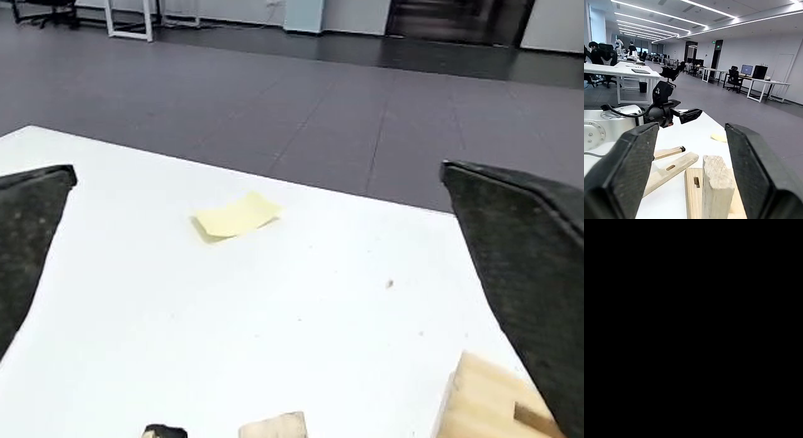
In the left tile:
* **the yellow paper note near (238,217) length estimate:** 8.7 centimeters
